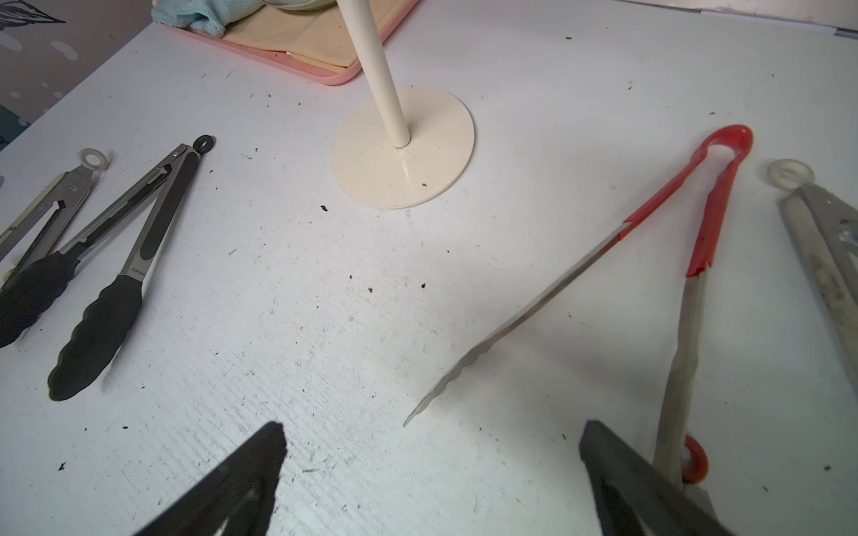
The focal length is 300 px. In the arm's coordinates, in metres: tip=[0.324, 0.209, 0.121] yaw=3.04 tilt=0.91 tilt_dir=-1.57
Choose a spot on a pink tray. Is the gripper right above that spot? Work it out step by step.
Pink tray: pixel (278, 60)
Spot straight below the gripper: (454, 427)
Gap right in the image ~ -0.205 m
Gap up in the image ~ 0.373 m
Image right, in the arm's axes = (cos(yaw), sin(yaw)) = (cos(3.04), sin(3.04)) = (-0.995, 0.101)
Image up, in the arm's axes = (-sin(yaw), cos(yaw)) = (-0.101, -0.995)
Move = gap right * image right + gap up * image up = -0.205 * (-0.995, 0.101) + 0.373 * (-0.101, -0.995) = (0.166, -0.392) m
Target = tip + move = (0.324, 0.209) + (0.166, -0.392) = (0.490, -0.183) m
Distance to move = sqrt(0.166**2 + (-0.392)**2) = 0.426 m
Lined up (within 0.02 m)? 0.426 >= 0.02, so no
